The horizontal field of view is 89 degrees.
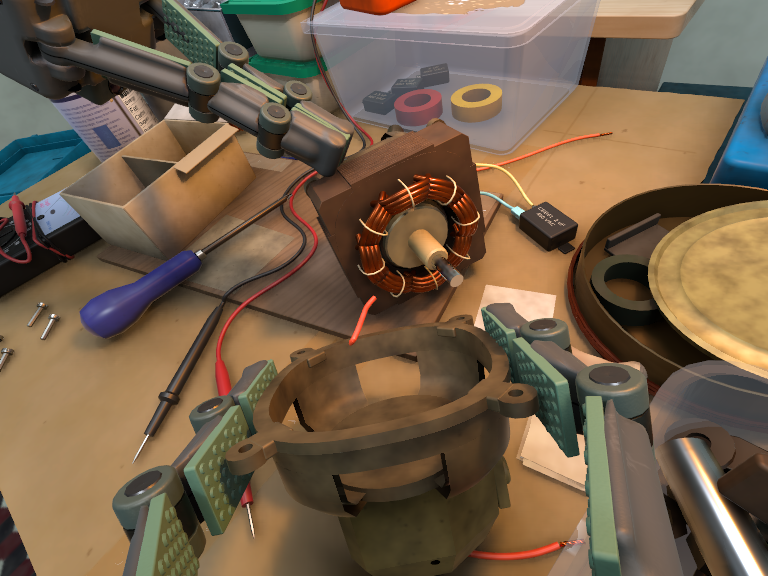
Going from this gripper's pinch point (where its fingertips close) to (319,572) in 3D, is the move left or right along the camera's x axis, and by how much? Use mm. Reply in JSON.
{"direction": "left", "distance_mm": 31}

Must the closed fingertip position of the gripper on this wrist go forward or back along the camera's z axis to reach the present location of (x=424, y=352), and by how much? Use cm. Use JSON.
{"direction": "forward", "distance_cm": 3.8}

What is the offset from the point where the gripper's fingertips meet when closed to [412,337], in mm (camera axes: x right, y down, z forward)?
(16, -10, 37)

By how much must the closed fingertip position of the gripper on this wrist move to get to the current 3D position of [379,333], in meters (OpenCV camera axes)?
(-0.001, -0.011, 0.040)

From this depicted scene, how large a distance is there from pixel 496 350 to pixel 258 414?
93 mm

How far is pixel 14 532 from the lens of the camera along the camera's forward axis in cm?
98.9

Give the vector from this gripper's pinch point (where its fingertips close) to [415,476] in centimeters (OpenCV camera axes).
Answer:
(1.2, 3.1, -2.9)

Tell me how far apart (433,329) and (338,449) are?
0.096m

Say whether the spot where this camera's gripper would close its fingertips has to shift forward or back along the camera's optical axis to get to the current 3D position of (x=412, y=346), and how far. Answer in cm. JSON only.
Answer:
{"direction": "forward", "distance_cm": 3.8}

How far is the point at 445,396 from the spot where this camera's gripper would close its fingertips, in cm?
4.4

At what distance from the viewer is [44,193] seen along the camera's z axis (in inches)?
21.46

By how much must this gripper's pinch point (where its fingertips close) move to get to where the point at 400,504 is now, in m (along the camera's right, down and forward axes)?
(0.007, 0.043, -0.024)

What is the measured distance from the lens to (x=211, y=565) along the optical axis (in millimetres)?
205

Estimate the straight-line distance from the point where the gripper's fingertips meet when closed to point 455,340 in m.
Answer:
0.045

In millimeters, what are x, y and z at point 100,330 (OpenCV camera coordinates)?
(-225, 34, 310)

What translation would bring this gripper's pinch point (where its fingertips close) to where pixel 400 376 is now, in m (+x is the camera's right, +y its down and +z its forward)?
(0.012, 0.022, 0.087)

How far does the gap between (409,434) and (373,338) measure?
0.094 meters

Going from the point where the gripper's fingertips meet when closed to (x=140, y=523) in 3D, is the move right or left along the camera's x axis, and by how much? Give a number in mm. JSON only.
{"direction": "left", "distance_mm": 57}

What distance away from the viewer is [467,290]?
0.945 ft

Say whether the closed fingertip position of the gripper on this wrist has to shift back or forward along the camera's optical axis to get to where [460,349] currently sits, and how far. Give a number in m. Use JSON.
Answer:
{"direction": "forward", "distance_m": 0.024}
